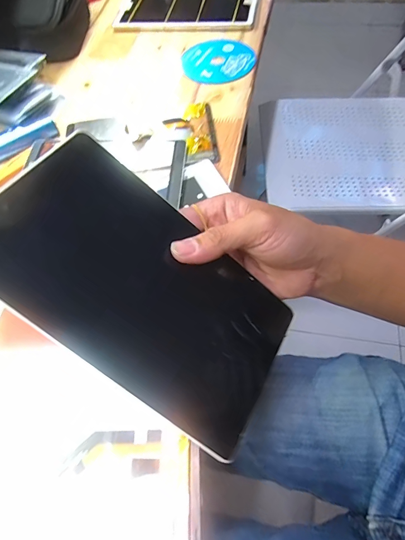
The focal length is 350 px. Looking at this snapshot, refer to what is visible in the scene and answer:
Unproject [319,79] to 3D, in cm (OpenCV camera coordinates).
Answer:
(60.0, -97.3, 177.0)

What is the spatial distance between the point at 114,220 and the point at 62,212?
3.2 cm

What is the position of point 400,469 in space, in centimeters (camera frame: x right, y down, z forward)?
(20.7, 20.9, 36.2)

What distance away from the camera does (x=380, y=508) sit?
35.1 cm

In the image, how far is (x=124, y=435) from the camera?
0.27 m

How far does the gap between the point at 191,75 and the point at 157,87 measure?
0.178 ft

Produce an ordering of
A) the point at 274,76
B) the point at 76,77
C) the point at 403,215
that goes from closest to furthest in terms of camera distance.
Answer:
the point at 76,77 < the point at 403,215 < the point at 274,76

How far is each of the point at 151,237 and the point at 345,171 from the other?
67.2cm

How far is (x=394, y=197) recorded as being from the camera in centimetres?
73.1

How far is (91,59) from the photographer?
1.832 feet

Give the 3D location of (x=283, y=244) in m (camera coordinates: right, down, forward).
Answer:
(0.056, -0.017, 0.238)

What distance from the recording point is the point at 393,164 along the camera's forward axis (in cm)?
79.2

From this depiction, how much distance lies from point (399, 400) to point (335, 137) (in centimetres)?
64.5

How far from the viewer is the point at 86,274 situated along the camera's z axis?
213mm

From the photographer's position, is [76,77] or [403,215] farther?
[403,215]

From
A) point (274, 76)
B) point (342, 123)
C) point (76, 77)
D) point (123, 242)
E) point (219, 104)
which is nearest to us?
point (123, 242)

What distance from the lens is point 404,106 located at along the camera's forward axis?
0.86 m

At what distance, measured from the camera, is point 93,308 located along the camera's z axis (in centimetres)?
20.8

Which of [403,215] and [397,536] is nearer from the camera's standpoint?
[397,536]

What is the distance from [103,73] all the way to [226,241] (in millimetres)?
453

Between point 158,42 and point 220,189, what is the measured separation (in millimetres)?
336

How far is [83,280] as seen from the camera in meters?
0.21

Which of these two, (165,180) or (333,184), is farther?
(333,184)
